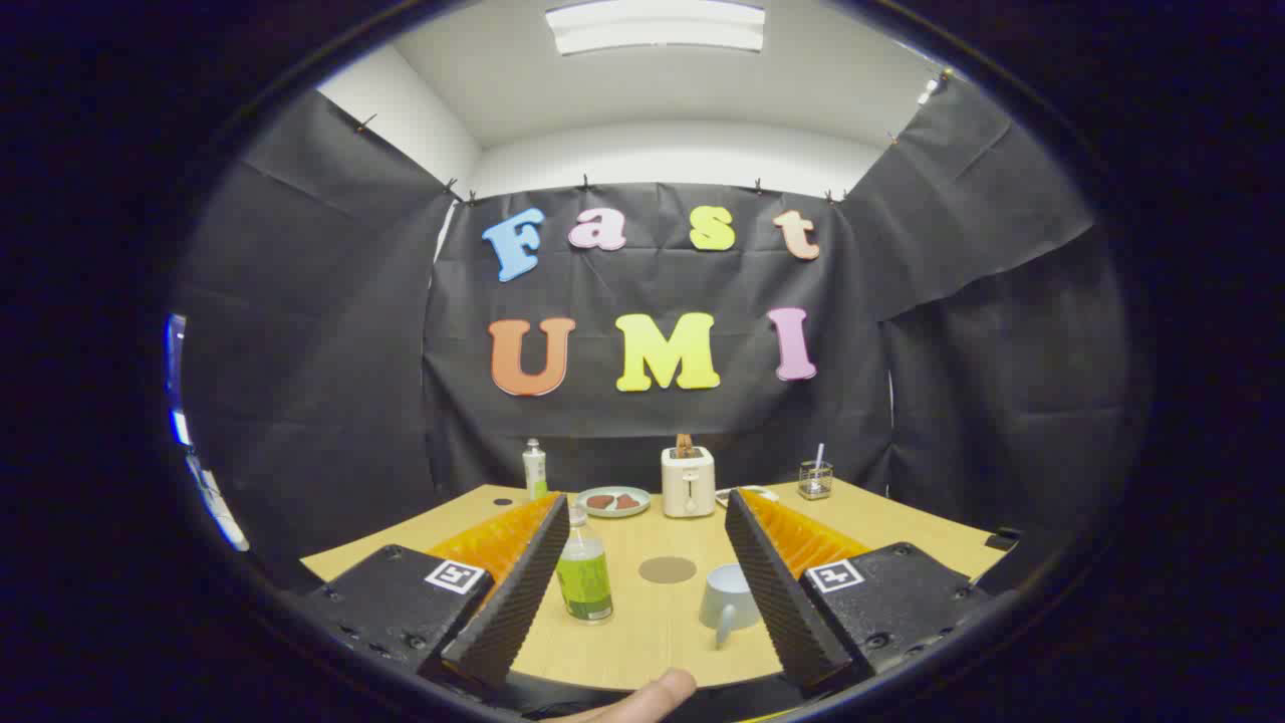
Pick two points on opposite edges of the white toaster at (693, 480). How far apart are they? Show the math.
True span ≈ 12.0 cm
Opposite edges: (661, 482), (714, 480)
Span in pixels = √((714 − 661)² + (482 − 480)²) = 53 px
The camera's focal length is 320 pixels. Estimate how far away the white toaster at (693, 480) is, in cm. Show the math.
Depth = focal length × true span / span in pixels = 320 × 12.0 / 53 = 72.5 cm
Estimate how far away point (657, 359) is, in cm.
106.4
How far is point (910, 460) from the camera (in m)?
0.894
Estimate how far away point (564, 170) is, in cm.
125.4
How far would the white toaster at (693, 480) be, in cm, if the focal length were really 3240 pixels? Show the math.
Depth = focal length × true span / span in pixels = 3240 × 12.0 / 53 = 733.6 cm
